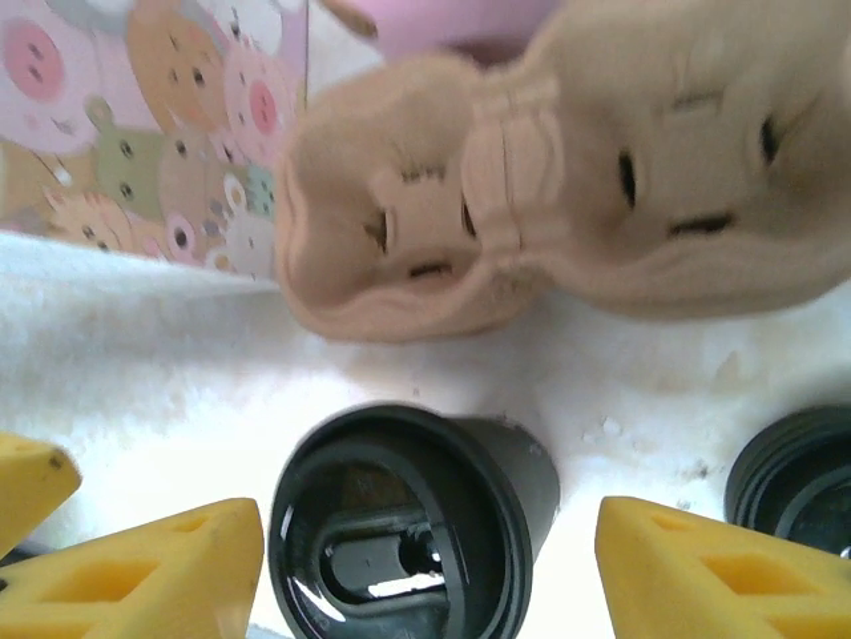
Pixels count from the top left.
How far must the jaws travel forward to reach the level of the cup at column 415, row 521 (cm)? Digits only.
3.6

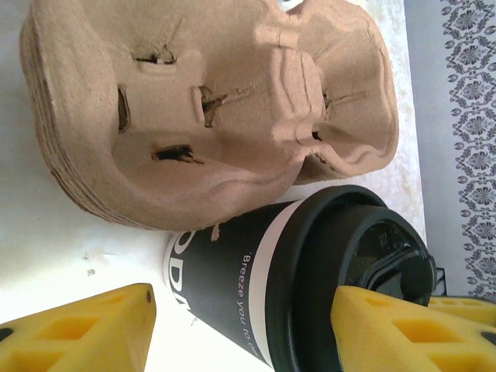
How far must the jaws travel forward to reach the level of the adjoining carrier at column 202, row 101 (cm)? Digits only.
9.7

